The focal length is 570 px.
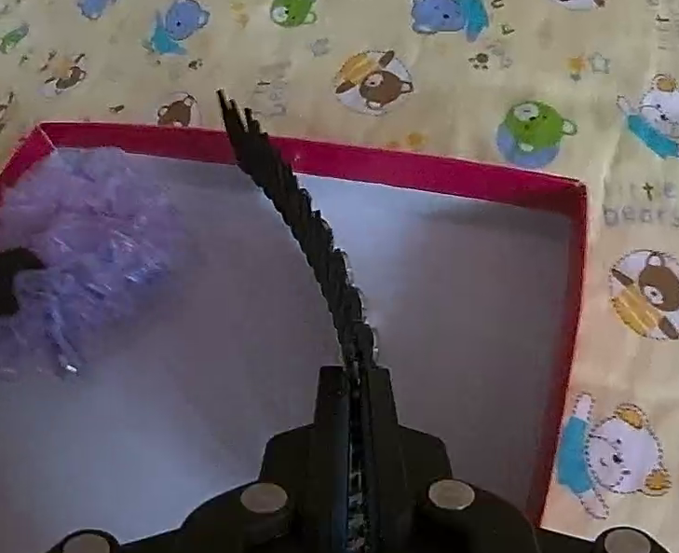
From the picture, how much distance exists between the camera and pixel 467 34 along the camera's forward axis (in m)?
0.204

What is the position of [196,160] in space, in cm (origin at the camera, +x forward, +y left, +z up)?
(19.9, 5.2, 4.1)

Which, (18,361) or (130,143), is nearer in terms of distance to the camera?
(18,361)

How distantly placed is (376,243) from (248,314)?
45 mm

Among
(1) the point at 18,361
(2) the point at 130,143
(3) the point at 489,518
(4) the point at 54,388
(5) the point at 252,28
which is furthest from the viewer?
(5) the point at 252,28

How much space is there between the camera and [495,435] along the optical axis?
0.140 meters

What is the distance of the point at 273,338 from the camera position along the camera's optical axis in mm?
167

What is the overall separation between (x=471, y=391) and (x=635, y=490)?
0.054m

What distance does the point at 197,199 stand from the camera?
0.196 m

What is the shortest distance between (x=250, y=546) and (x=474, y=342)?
9.8 centimetres

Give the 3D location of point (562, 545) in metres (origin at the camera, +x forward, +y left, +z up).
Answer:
(0.073, -0.032, -0.040)

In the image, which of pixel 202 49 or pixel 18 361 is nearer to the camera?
pixel 18 361

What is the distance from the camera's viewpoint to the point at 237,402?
16.0 centimetres

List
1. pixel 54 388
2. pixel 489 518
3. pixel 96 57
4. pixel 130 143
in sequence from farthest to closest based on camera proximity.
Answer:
pixel 96 57 > pixel 130 143 > pixel 54 388 > pixel 489 518

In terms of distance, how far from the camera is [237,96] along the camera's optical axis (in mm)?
223

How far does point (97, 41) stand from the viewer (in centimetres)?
26.8

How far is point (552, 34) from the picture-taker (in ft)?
0.634

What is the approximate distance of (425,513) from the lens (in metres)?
0.077

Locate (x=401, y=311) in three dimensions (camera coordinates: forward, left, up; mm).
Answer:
(164, -18, -10)

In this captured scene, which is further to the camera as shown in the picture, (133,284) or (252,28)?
(252,28)

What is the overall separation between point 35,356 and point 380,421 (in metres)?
0.114

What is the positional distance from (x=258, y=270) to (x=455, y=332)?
0.064 m

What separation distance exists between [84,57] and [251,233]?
0.169m
